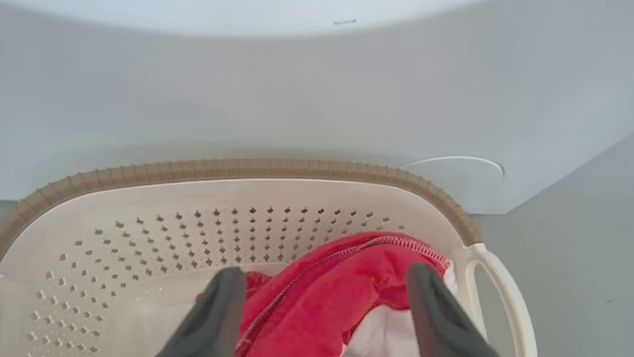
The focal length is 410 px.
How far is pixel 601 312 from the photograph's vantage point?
16.71 inches

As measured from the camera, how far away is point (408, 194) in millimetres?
253

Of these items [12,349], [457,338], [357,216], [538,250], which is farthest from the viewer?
[538,250]

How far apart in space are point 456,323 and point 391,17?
0.14 m

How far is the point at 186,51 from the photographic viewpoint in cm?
19.9

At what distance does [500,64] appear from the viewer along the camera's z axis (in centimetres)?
21.0

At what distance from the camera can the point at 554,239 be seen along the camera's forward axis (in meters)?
0.45

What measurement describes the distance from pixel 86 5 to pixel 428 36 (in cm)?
15.0

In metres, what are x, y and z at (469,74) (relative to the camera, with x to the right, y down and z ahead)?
(0.081, -0.055, 0.217)

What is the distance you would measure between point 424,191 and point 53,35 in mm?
207

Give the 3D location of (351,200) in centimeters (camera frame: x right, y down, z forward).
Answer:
(2.3, 1.5, 27.1)

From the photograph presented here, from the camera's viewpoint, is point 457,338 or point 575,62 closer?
point 457,338

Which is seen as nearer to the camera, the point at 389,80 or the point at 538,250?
the point at 389,80

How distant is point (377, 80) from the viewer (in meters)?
0.22

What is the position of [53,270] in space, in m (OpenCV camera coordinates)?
(-0.147, 0.052, 0.229)

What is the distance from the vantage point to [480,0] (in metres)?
0.17

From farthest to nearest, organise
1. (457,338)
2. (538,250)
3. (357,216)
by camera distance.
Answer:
(538,250) → (357,216) → (457,338)

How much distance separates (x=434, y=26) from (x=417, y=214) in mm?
117

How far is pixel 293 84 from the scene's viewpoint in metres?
0.22

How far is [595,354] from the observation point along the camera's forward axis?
0.40 meters

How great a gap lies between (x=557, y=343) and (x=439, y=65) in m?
0.35

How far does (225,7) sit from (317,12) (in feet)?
0.13
